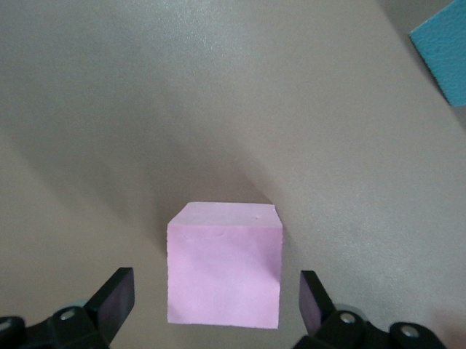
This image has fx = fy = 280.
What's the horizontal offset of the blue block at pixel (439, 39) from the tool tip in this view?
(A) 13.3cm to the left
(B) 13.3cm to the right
B
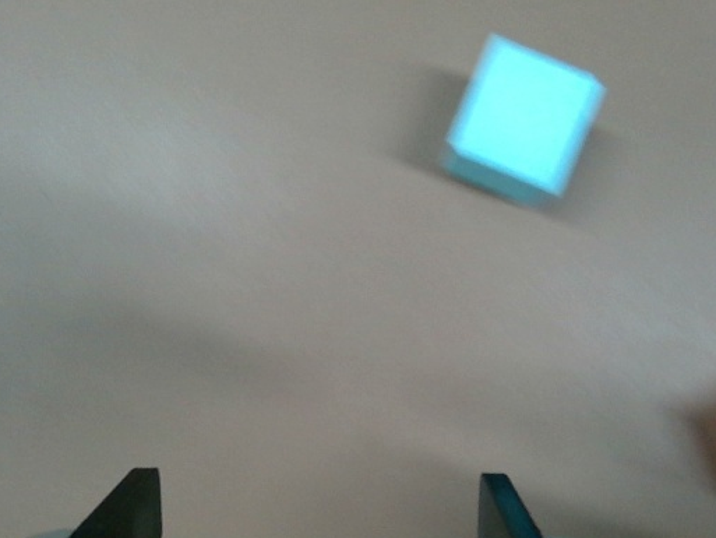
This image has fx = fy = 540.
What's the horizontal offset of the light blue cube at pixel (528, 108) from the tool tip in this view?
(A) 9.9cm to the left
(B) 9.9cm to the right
B
